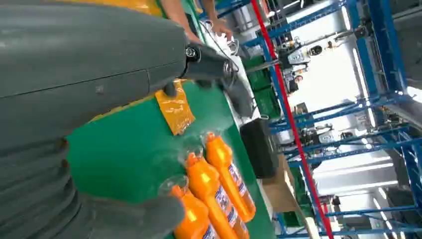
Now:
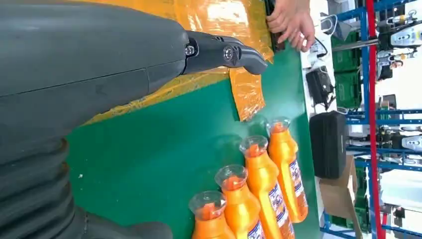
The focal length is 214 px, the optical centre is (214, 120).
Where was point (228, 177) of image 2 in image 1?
[171, 187]
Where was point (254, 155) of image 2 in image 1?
[192, 162]
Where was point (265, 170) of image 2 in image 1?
[206, 175]
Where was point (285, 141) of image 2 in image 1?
[220, 147]
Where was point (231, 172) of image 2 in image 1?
[173, 183]
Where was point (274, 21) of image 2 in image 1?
hidden
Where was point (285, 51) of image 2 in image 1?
hidden
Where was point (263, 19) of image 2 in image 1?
hidden
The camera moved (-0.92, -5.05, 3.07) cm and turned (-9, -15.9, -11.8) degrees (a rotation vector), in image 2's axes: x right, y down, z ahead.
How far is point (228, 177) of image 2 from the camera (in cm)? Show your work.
In image 1: (171, 187)
Lens distortion: small
Corrected for the turn = (171, 187) rotated by (9, 15.9, 11.8) degrees = (222, 147)
Shift in y = 147 − 177 = -30 px
Pixels from centre = 147 − 120 = 27 px
Depth = (focal length × move down − pixels from centre × move ahead) / shift = (214 × (-5.05) − 27 × 3.07) / (-30) = (-1080.7 − 82.89) / (-30) = -1163.59 / (-30) = 38.8 cm
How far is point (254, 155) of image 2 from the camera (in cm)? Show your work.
In image 1: (192, 162)
Lens distortion: small
Corrected for the turn = (192, 162) rotated by (9, 15.9, 11.8) degrees = (247, 129)
Shift in y = 129 − 155 = -26 px
Pixels from centre = 129 − 120 = 9 px
Depth = (focal length × move down − pixels from centre × move ahead) / shift = (214 × (-5.05) − 9 × 3.07) / (-26) = (-1080.7 − 27.63) / (-26) = -1108.33 / (-26) = 42.6 cm
